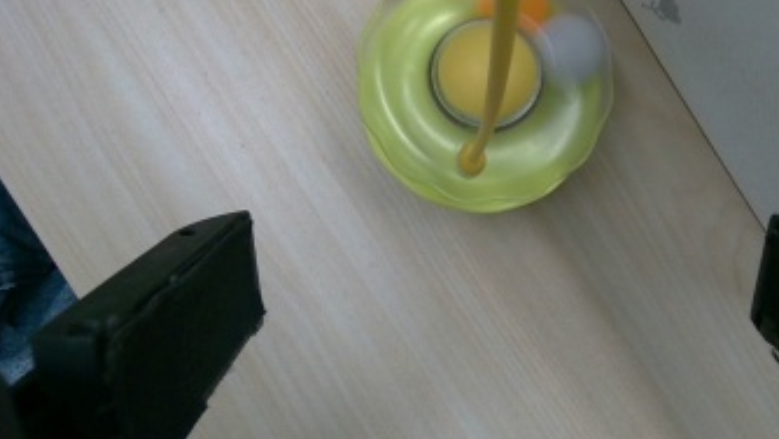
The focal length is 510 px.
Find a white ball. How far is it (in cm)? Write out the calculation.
Position in the image: (570, 36)
Endpoints: (565, 14), (580, 80)
Span in pixels = √((580 − 565)² + (80 − 14)²) = 68 px
Actual span ≈ 2.3 cm
Depth = focal length × actual span ÷ span in pixels = 510 × 2.3 ÷ 68 = 17.2 cm
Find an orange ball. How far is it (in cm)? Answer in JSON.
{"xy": [537, 10], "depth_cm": 16.6}
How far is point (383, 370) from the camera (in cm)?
21.4
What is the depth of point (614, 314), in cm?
21.5
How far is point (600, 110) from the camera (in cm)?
17.1
